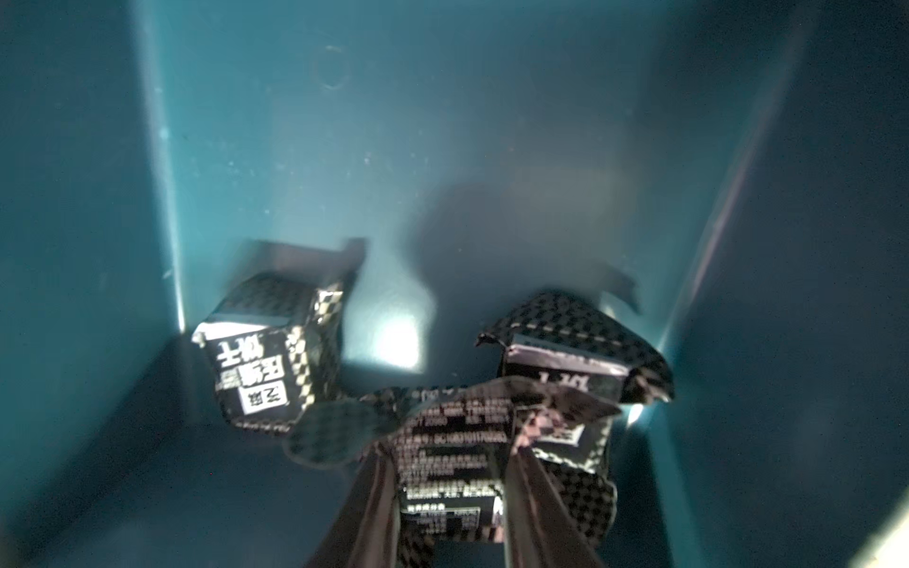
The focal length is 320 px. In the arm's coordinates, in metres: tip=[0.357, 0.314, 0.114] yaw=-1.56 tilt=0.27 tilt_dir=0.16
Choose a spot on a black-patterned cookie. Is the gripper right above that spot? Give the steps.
Black-patterned cookie: at (453, 441)
Where the gripper would land: (449, 460)
Offset right in the image ≈ 0.002 m
Offset up in the image ≈ 0.015 m
Image right, in the arm's axes = (cos(yaw), sin(yaw)) = (cos(-1.56), sin(-1.56)) = (0.011, -1.000)
Image up, in the arm's axes = (-sin(yaw), cos(yaw)) = (1.000, 0.011)
Move = offset right × image right + offset up × image up = 0.002 × (0.011, -1.000) + 0.015 × (1.000, 0.011) = (0.015, -0.002) m
New position = tip + move = (0.357, 0.314) + (0.015, -0.002) = (0.372, 0.312) m
Length of the move = √(0.015² + (-0.002)²) = 0.015 m
Lined up (within 0.02 m)? 0.015 < 0.02, so yes
